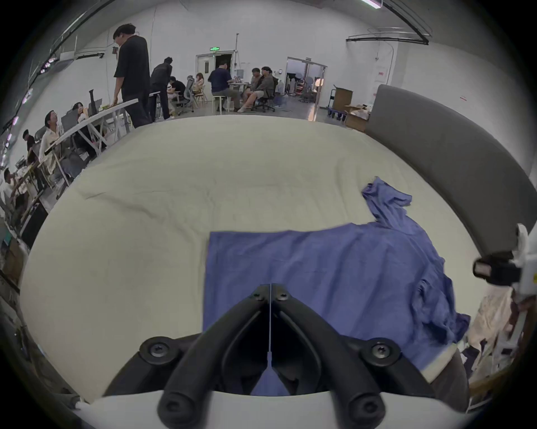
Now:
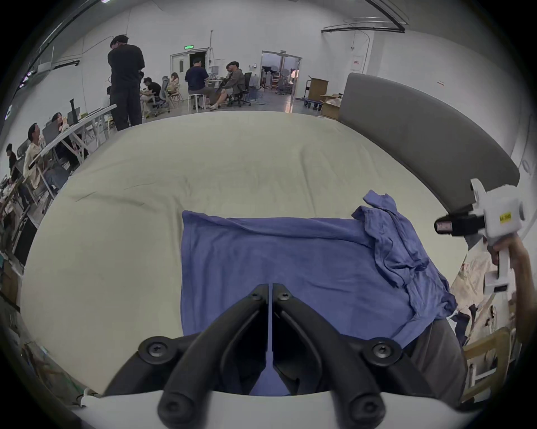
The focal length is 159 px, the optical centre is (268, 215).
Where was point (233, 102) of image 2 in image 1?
[258, 107]
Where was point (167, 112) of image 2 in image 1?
[191, 111]
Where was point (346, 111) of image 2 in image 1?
[374, 124]
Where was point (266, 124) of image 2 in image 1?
[294, 133]
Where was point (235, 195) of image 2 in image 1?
[261, 216]
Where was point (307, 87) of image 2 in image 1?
[331, 96]
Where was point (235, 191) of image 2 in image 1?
[262, 211]
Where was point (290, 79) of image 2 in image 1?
[314, 87]
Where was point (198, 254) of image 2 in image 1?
[214, 291]
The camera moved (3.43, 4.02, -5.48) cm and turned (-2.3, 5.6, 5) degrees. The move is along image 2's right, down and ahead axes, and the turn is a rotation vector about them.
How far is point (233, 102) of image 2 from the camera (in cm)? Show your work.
Same point in image 1: (258, 107)
Lens distortion: too large to triangulate
Estimated depth: about 353.7 cm
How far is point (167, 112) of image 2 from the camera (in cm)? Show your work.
Same point in image 1: (191, 111)
Lens distortion: too large to triangulate
Estimated depth: about 314.5 cm
